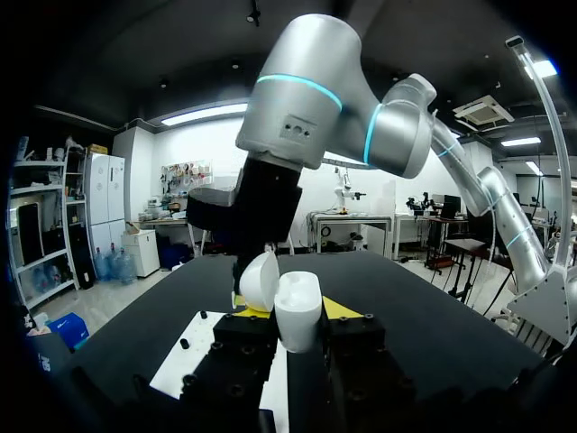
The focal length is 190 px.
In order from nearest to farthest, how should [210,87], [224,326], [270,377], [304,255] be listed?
1. [224,326]
2. [270,377]
3. [304,255]
4. [210,87]

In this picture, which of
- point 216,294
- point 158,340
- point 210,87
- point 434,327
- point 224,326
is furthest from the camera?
point 210,87

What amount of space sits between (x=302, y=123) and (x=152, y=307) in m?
0.415

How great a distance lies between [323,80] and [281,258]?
22.14 inches

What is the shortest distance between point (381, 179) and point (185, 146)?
11.959 ft

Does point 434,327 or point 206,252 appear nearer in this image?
point 434,327

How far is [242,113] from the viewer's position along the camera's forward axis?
111.35 inches

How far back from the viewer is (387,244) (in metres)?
2.502

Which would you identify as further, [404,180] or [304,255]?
[404,180]

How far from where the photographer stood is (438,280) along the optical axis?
191.8 centimetres

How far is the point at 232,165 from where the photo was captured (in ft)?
9.629

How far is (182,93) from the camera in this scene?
2171 mm

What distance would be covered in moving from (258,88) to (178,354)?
0.326 meters

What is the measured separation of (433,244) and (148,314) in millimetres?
3658

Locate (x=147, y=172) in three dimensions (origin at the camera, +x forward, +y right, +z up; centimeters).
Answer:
(268.0, -299.0, 105.5)

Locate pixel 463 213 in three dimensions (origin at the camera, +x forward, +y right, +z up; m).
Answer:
(3.028, 3.538, 0.301)

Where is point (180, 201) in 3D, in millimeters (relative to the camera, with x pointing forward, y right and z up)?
(2878, -2149, 454)

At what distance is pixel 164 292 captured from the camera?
34.1cm

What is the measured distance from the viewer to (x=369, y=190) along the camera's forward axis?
3.097m

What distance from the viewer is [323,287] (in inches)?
16.54

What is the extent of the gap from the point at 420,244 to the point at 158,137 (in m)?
5.759

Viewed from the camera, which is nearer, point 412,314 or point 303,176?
point 412,314

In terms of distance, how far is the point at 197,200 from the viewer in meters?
0.159
